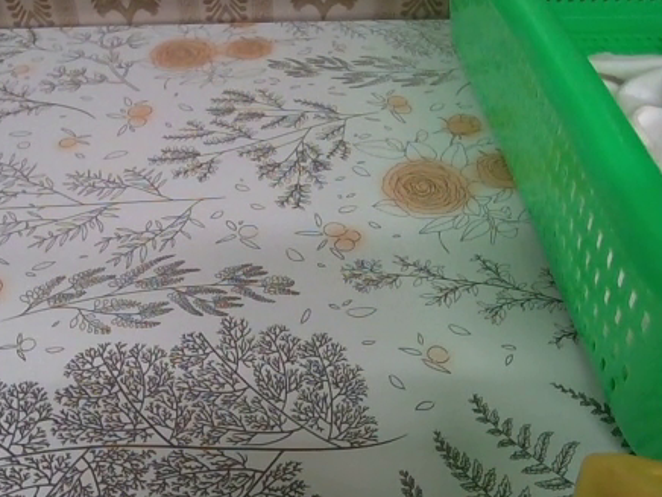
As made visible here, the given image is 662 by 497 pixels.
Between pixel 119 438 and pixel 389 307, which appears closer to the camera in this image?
pixel 119 438

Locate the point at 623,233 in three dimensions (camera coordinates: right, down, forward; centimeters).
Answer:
(6.0, -0.3, 12.8)

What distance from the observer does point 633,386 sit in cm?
17.1

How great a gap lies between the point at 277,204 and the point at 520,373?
0.402 feet

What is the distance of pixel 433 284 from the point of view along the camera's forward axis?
237mm

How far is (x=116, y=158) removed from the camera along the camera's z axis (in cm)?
28.5

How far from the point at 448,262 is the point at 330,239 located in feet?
0.162

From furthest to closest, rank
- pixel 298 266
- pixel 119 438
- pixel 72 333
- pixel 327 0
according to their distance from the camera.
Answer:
pixel 327 0
pixel 298 266
pixel 72 333
pixel 119 438

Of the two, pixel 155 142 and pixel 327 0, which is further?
pixel 327 0

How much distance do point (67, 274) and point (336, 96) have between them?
175mm

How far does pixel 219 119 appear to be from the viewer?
31.2 centimetres

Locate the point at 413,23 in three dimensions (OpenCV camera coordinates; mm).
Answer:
(53, -147, 396)

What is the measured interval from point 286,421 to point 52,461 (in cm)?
7.5

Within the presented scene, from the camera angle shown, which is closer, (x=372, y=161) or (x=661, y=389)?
(x=661, y=389)

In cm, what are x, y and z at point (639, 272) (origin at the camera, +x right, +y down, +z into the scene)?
(6.1, 0.5, 12.2)

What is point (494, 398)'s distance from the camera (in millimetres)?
202

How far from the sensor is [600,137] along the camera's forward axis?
14.0 cm

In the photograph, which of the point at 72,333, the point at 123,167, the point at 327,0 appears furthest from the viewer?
the point at 327,0

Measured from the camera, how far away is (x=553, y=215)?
0.709 feet

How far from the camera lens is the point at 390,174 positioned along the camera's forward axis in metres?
0.284

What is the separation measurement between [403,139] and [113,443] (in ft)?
0.655

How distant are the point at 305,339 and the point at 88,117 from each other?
184 millimetres

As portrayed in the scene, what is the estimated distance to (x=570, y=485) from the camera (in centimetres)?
18.3
